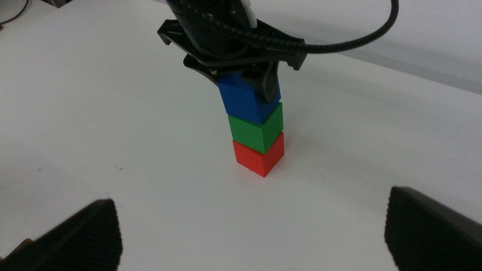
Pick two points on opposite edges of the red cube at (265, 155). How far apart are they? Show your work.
Real size ≈ 6.8 cm
Opposite edges: (236, 161), (284, 152)
Apparent size = √((284 − 236)² + (161 − 152)²) = 49 px
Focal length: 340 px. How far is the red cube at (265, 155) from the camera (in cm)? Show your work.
Distance from the camera = focal length × real size ÷ apparent size = 340 × 6.8 ÷ 49 = 47.2 cm
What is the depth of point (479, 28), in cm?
53.3
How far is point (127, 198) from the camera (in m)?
0.47
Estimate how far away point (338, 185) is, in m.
0.45
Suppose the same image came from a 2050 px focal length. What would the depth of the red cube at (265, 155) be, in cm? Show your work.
Distance from the camera = focal length × real size ÷ apparent size = 2050 × 6.8 ÷ 49 = 284.5 cm
